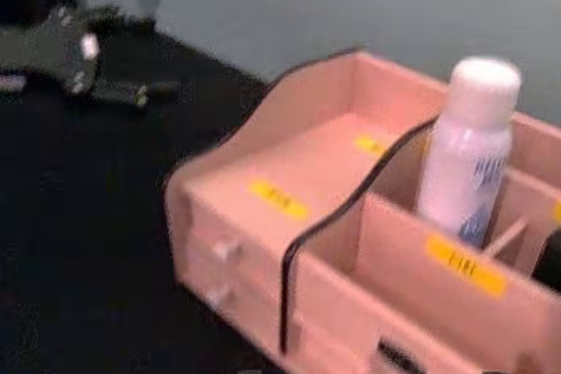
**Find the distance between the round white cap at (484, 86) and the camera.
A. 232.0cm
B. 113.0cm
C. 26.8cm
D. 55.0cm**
C

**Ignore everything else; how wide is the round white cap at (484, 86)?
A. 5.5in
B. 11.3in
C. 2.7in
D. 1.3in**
D

